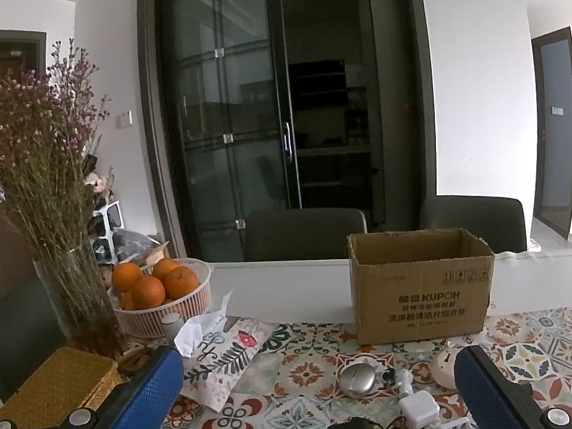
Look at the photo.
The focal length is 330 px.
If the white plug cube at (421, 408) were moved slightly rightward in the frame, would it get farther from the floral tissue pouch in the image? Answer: Yes
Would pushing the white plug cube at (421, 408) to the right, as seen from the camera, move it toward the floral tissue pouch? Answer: No
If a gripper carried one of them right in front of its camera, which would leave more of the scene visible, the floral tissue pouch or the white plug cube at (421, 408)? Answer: The white plug cube
